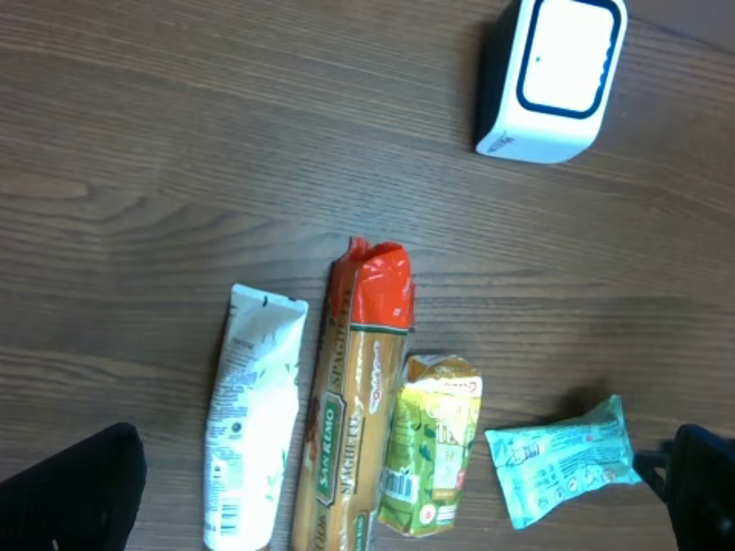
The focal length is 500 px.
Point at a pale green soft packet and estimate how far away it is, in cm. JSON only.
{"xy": [559, 459], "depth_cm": 43.5}
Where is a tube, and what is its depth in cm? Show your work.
Position in the image: (253, 397)
Edges: (208, 414), (291, 429)
Span in the image = sqrt((291 - 208)^2 + (429 - 414)^2) = 84 px
Actual span: about 5.9 cm
Depth = focal length * actual span / span in the image = 500 * 5.9 / 84 = 35.1 cm
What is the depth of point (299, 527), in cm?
37.9
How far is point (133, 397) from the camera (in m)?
0.367
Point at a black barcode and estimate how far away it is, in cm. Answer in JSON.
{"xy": [400, 481], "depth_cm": 37.6}
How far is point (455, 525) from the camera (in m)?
0.434
